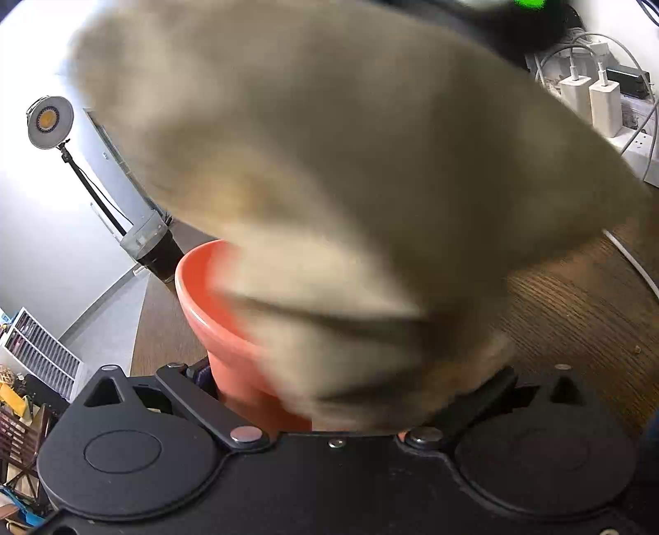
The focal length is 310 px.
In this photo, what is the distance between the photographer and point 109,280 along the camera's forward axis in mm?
2679

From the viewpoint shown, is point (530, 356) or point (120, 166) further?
point (120, 166)

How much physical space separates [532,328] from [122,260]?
345.2 cm

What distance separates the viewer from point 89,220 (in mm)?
2299

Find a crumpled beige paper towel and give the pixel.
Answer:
(330, 164)

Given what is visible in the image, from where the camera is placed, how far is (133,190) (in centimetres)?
283.1

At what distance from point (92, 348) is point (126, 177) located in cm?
187.2

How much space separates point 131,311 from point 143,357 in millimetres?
2476

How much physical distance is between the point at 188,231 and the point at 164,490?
25.54 inches

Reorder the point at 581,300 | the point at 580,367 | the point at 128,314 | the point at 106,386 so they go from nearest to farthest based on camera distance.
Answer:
1. the point at 106,386
2. the point at 580,367
3. the point at 581,300
4. the point at 128,314

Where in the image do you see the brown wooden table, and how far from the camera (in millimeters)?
(576,312), 154 millimeters

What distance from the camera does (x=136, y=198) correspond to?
9.282 ft

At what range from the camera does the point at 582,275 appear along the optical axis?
0.168 metres

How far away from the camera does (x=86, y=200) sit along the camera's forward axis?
218.6 cm

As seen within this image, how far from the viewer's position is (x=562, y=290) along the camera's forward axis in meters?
0.169

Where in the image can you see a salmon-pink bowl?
(205, 304)

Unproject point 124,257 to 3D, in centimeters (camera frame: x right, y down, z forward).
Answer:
(-221.8, -15.7, 265.1)

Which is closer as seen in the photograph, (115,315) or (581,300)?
(581,300)

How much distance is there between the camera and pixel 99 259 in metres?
2.529

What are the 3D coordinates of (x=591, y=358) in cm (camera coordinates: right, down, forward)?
(14.8, 5.1, 13.0)
